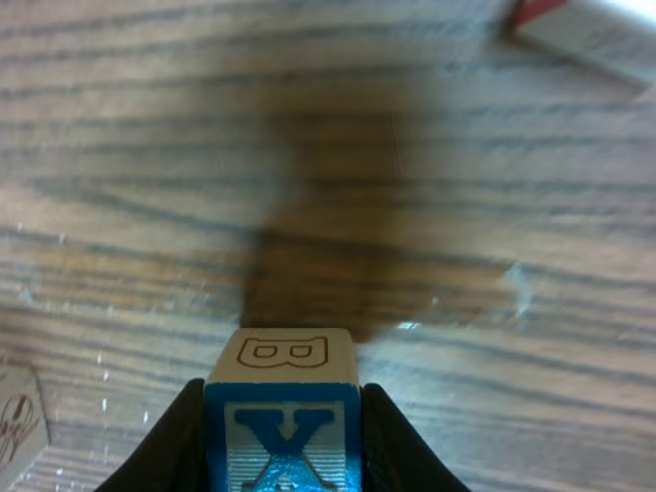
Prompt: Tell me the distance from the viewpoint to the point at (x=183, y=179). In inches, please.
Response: Approximately 4.1 inches.

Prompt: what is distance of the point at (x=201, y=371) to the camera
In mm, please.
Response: Approximately 119 millimeters.

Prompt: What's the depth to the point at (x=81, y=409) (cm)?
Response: Approximately 12.7 centimeters.

